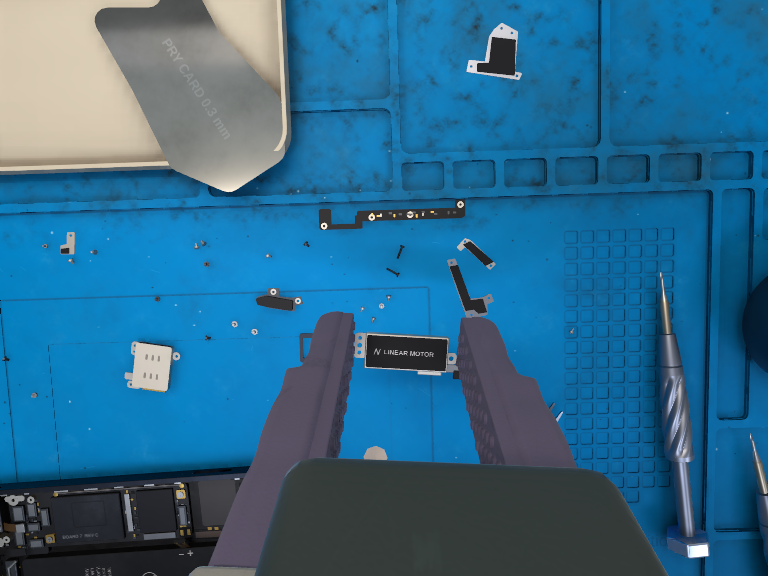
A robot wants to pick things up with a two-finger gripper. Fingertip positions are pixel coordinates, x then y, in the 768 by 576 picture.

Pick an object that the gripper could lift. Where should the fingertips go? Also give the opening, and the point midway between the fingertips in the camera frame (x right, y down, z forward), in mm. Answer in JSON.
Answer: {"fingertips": [[631, 413], [708, 408]], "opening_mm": 33, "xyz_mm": [122, 52, 220]}

